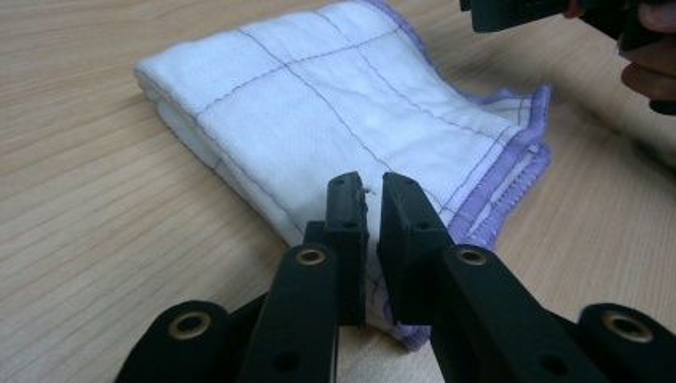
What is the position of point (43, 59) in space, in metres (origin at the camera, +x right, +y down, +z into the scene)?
(-0.125, -0.056, 0.146)

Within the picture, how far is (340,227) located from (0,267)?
0.333 feet

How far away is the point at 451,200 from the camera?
12.2 centimetres

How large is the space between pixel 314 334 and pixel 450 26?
0.894 feet

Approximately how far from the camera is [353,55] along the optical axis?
0.164 metres

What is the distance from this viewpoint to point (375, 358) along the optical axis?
111 mm

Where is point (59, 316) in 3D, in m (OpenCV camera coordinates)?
(-0.078, 0.035, 0.096)

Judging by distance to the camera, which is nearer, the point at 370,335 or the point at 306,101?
the point at 370,335

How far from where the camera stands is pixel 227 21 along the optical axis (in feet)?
0.639

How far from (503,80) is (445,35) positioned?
2.12 inches

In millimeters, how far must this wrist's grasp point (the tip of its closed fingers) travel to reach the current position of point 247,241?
44

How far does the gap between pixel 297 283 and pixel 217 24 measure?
0.178m

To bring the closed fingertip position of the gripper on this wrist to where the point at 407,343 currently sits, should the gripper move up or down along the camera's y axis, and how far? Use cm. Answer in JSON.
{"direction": "down", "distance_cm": 4.2}

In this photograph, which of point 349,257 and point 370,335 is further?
point 370,335

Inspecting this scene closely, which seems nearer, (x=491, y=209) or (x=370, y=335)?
(x=370, y=335)

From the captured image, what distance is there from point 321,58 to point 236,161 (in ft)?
0.221

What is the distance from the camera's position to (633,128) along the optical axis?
24.3cm

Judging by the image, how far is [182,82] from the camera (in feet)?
0.409

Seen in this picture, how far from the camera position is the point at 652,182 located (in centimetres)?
20.9

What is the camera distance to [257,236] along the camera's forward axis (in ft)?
0.410

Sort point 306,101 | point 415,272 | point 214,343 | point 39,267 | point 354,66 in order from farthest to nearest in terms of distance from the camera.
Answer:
point 354,66 > point 306,101 > point 39,267 > point 415,272 > point 214,343

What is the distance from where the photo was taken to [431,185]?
121 millimetres

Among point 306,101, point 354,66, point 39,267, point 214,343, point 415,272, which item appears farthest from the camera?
point 354,66

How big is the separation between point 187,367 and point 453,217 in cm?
8.9

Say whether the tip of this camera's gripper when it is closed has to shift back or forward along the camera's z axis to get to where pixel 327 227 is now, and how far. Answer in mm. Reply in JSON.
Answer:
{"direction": "back", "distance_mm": 37}

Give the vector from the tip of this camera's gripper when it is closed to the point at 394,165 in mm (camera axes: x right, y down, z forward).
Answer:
(11, -17, 12)

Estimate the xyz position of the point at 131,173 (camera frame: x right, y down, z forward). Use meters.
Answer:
(-0.076, -0.007, 0.127)
